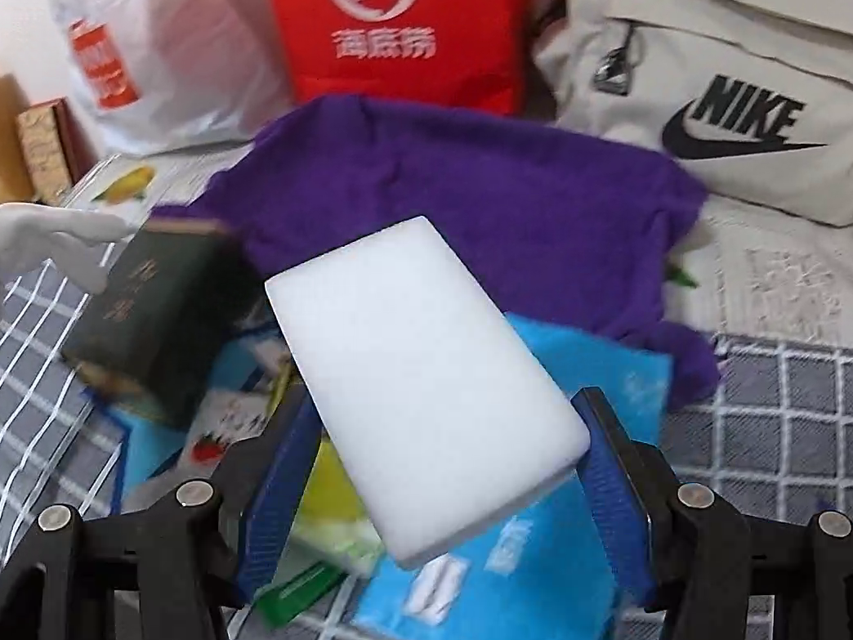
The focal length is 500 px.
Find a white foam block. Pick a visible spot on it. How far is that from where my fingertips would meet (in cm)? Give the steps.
Where the fingertips would meet: at (449, 405), depth ≈ 12.9 cm
White foam block: at (450, 427), depth ≈ 10.4 cm
Ahead = object depth - fingertip depth = 10.4 - 12.9 = -2.5 cm
Right of the fingertips ≈ 0.0 cm
Down from the fingertips ≈ -0.2 cm
Distance = sqrt(ahead^2 + right^2 + down^2) = sqrt((-2.5)^2 + 0.0^2 + (-0.2)^2) = 2.5 cm
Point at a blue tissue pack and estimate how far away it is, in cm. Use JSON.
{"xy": [518, 601], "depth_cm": 14.7}
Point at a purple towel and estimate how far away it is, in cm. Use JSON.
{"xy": [568, 225], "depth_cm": 35.8}
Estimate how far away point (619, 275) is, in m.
0.32
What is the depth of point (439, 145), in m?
0.43
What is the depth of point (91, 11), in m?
0.34
